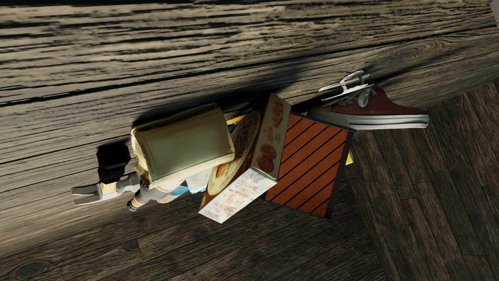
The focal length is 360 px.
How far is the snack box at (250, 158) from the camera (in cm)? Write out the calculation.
Edge pixels: (282, 98), (218, 223)
True size across the view ≈ 19.8 cm
Apparent size = √((282 - 218)² + (223 - 98)²) = 140 px
Depth = focal length · true size / apparent size = 360 · 19.8 / 140 = 50.9 cm
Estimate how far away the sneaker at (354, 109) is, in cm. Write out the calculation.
Edge pixels: (307, 114), (427, 109)
True size across the view ≈ 24.3 cm
Apparent size = √((427 - 307)² + (114 - 109)²) = 120 px
Depth = focal length · true size / apparent size = 360 · 24.3 / 120 = 72.9 cm
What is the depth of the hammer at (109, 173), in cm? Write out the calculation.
Edge pixels: (71, 192), (137, 174)
True size across the view ≈ 11.9 cm
Apparent size = √((137 - 71)² + (192 - 174)²) = 68 px
Depth = focal length · true size / apparent size = 360 · 11.9 / 68 = 63.0 cm
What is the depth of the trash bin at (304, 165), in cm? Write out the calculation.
Edge pixels: (321, 120), (295, 209)
True size across the view ≈ 18.5 cm
Apparent size = √((321 - 295)² + (209 - 120)²) = 93 px
Depth = focal length · true size / apparent size = 360 · 18.5 / 93 = 71.6 cm
